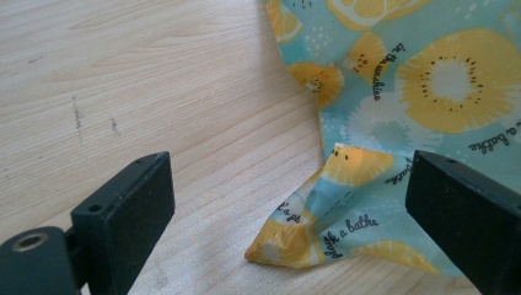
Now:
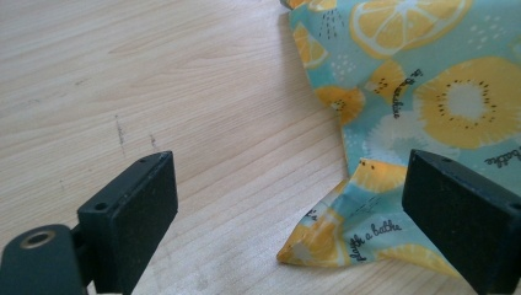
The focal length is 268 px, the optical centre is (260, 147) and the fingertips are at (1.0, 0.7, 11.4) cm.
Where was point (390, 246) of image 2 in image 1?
[366, 243]
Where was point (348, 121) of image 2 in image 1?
[326, 103]
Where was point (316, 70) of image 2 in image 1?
[290, 44]
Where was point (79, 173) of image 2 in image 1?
[27, 161]
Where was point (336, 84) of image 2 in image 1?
[310, 60]
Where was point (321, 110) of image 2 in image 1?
[299, 92]
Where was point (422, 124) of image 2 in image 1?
[403, 107]
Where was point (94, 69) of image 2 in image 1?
[50, 46]
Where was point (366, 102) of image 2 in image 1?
[345, 82]
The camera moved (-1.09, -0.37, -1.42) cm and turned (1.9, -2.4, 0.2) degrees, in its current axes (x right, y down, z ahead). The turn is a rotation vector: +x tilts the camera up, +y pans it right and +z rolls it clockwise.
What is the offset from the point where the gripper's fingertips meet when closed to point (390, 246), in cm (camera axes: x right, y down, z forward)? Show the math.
In image 1: (366, 243)
Lens distortion: small
Without the rotation = (366, 243) rotated by (-1.9, 2.4, -0.2) degrees = (381, 255)
Shift in x = 381 - 390 = -9 px, too small to triangulate
Depth ≈ 13.4 cm
Right of the camera = (x - centre x) · depth / focal length = (390 - 260) · 13.4 / 268 = 6.5 cm
Down from the camera = (y - centre y) · depth / focal length = (246 - 147) · 13.4 / 268 = 5.0 cm
From the fingertips = (right, down, depth) - fingertips = (6.5, 5.0, 13.4) - (1.0, 0.7, 11.4) = (5.5, 4.3, 2.0) cm
If I closed now, would that point be between the fingertips? no
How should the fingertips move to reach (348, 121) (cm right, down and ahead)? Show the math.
In image 1: (326, 103)
Lens distortion: small
Without the rotation = (326, 103) rotated by (-1.9, 2.4, -0.2) degrees = (338, 111)
Shift in x = 338 - 348 = -10 px
Pixels from centre = 338 - 260 = 78 px
Depth = (focal length · move right - pixels from centre · move ahead) / shift = (268 · (-1.09) - 78 · (-1.42)) / (-10) = (-292.12 - (-110.76)) / (-10) = -181.36 / (-10) = 18.1 cm
Right of the camera = (x - centre x) · depth / focal length = (348 - 260) · 18.1 / 268 = 5.9 cm
Down from the camera = (y - centre y) · depth / focal length = (121 - 147) · 18.1 / 268 = -1.8 cm
From the fingertips = (right, down, depth) - fingertips = (5.9, -1.8, 18.1) - (1.0, 0.7, 11.4) = (4.9, -2.5, 6.7) cm
If I closed now, would that point be between the fingertips? no
